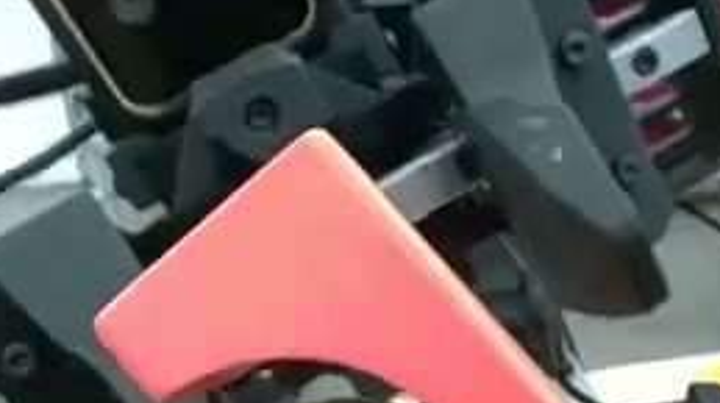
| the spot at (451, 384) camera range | 8.3 centimeters |
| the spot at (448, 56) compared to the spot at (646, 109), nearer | The spot at (448, 56) |
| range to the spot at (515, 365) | 8.2 centimeters |
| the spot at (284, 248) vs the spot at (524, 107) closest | The spot at (284, 248) |
